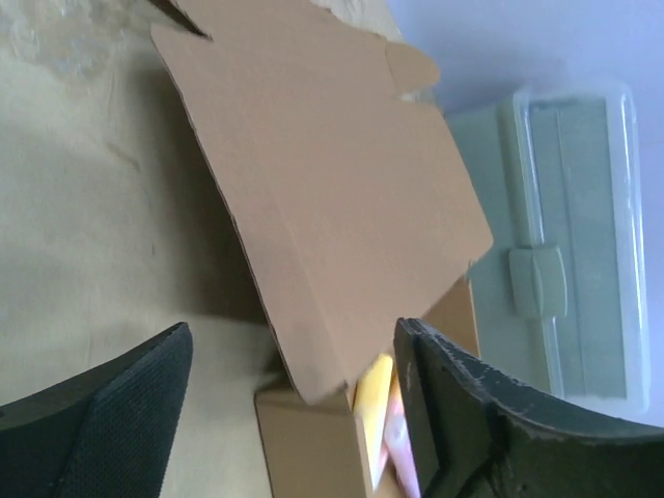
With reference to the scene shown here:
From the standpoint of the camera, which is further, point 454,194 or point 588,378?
point 588,378

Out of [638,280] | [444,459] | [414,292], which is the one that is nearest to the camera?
[444,459]

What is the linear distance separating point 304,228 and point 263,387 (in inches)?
3.64

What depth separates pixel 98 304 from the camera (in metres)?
0.167

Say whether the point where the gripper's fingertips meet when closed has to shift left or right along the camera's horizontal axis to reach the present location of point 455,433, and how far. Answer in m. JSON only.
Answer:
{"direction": "right", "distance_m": 0.030}

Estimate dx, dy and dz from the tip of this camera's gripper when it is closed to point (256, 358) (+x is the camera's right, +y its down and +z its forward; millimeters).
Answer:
(-31, 35, 97)

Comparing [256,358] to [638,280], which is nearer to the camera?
[256,358]

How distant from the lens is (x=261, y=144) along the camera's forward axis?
22.0 cm

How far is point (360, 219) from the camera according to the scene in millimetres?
279

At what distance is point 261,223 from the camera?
0.186m

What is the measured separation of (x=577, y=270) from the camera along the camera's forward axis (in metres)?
0.517

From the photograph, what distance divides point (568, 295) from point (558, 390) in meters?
0.138

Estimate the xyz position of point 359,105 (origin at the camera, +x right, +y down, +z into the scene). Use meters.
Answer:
(0.021, -0.109, 0.340)

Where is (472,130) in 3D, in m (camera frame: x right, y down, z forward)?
(0.159, -0.135, 0.509)

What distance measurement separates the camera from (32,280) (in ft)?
0.484

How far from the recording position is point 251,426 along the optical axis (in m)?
0.237

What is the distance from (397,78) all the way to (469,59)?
0.234 m

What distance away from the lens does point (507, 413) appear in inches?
2.50

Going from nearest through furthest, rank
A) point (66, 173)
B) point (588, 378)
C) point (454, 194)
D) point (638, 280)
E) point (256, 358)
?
point (66, 173), point (256, 358), point (454, 194), point (638, 280), point (588, 378)

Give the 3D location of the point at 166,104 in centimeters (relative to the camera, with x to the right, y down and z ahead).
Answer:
(-7.7, -6.7, 20.5)

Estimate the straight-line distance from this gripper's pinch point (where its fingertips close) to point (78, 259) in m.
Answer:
0.087

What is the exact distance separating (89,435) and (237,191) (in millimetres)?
125

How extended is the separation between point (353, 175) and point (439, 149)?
0.175m

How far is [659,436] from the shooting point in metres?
0.034

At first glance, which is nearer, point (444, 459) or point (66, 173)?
point (444, 459)

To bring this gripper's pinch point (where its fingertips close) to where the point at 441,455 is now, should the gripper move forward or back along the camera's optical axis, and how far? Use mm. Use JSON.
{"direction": "back", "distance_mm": 76}
